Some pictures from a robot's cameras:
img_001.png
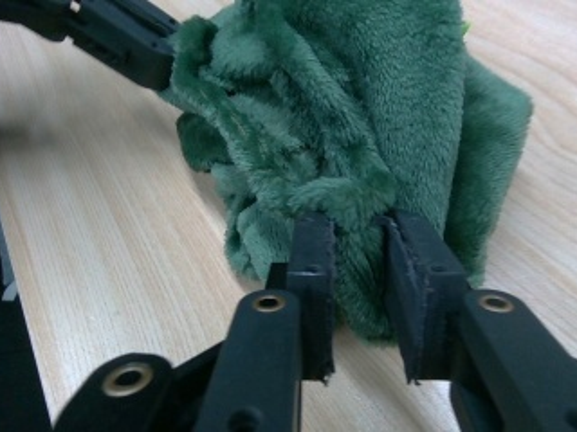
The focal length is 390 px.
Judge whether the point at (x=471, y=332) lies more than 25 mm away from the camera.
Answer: yes
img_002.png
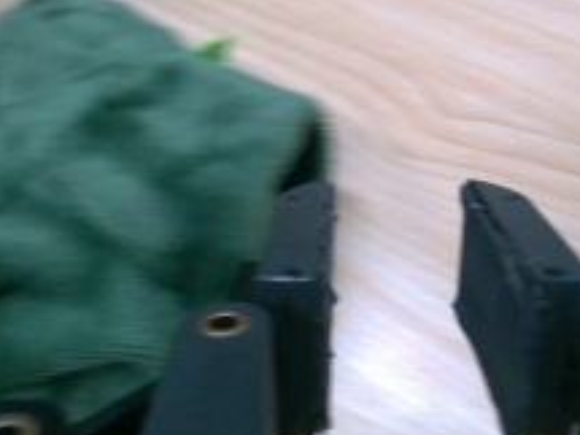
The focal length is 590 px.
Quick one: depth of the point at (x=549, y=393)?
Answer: approx. 75 mm
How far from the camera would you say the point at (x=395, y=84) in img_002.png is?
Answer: approx. 229 mm
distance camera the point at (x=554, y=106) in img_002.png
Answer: approx. 204 mm
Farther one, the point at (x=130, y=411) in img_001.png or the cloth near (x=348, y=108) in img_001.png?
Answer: the cloth near (x=348, y=108) in img_001.png
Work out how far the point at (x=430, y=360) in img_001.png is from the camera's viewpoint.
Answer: approx. 73 mm
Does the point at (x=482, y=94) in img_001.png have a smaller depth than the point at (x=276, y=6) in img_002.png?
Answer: yes
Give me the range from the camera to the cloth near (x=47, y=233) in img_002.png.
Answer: approx. 177 mm
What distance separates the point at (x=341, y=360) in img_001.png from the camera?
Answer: approx. 134 mm
